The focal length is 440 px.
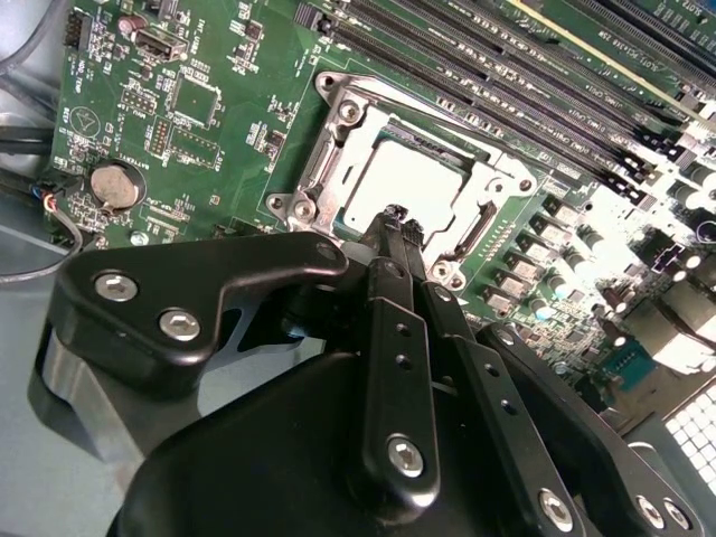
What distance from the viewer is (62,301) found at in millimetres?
68

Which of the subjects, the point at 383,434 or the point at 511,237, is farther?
the point at 511,237

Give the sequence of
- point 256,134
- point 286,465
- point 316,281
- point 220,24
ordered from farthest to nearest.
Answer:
point 256,134, point 220,24, point 316,281, point 286,465

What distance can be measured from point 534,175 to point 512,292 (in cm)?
5.7

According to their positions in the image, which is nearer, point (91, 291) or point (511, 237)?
point (91, 291)

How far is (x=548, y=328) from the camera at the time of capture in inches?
9.13

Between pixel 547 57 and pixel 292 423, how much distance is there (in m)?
0.161

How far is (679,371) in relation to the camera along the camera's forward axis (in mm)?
206

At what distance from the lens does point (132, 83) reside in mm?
174

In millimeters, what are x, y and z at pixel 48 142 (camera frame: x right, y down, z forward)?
(-139, -56, 197)

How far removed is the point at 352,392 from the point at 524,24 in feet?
0.486

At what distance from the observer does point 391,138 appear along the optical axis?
0.585 feet

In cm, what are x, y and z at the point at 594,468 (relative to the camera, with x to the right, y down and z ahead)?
(4.8, 4.0, 8.8)

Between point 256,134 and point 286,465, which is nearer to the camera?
point 286,465

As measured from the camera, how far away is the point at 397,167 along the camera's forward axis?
0.181 metres

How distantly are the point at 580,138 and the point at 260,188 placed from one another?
0.136 meters

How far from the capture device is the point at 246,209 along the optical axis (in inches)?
7.90

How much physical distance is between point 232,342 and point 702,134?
179 mm

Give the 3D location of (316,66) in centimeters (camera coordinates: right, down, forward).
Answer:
(-1.6, -7.7, 17.0)

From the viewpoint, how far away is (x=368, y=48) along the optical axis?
16.4 centimetres

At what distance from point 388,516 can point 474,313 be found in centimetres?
17.6

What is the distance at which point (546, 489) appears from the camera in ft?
0.224

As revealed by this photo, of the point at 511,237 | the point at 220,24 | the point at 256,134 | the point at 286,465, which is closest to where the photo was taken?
the point at 286,465
